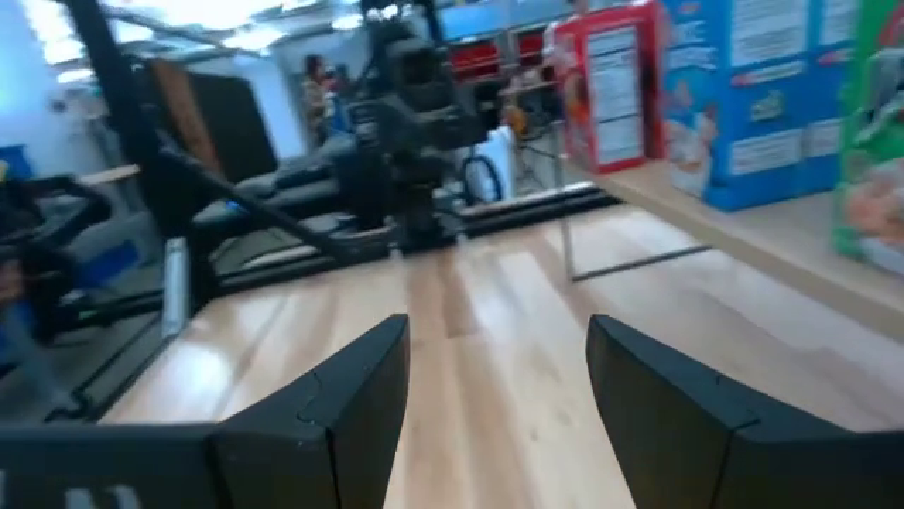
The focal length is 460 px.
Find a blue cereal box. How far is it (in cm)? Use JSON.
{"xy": [736, 51], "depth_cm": 21.5}
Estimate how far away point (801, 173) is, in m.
0.238
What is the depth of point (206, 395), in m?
0.469
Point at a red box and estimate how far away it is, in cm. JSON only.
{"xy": [608, 41], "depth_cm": 33.9}
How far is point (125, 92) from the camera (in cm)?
62.6
